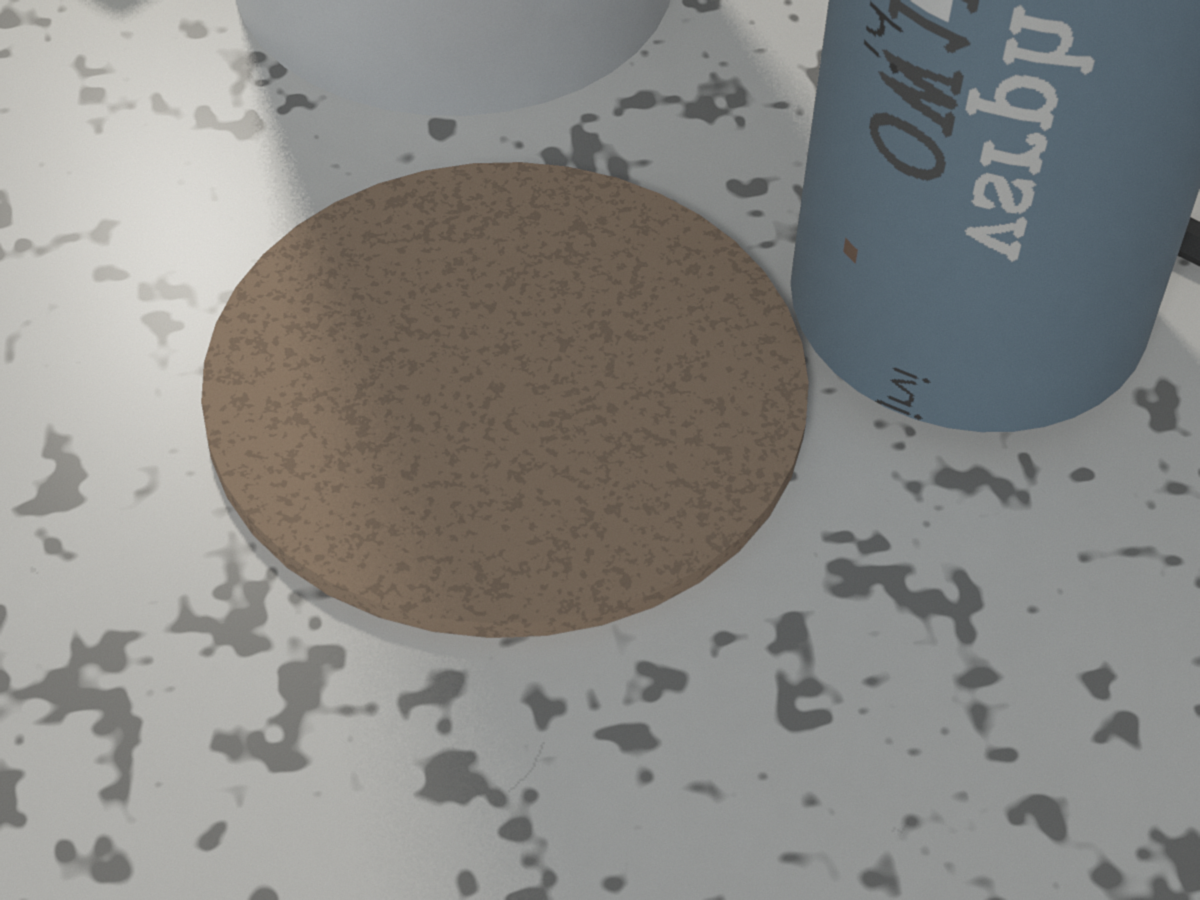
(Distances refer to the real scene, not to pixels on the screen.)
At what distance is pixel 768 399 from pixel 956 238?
50 mm

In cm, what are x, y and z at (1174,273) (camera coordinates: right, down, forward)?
(10.2, -3.1, 38.3)

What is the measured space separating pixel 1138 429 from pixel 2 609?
0.186m

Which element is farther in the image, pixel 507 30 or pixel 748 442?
pixel 507 30

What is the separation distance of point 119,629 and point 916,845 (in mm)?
124

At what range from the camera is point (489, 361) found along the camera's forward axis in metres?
0.360

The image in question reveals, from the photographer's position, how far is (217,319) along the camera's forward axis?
14.35 inches

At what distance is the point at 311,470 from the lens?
345 mm

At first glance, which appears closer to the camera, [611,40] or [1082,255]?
[1082,255]

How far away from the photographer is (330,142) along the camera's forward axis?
398mm

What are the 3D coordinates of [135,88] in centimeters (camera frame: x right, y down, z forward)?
(-8.7, -6.8, 40.6)

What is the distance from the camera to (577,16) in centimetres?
39.4

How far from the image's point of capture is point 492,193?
385 mm

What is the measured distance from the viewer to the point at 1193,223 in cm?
38.1

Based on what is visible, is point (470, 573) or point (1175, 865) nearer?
point (1175, 865)

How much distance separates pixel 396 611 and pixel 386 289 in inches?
2.60

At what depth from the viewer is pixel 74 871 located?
30.4 cm
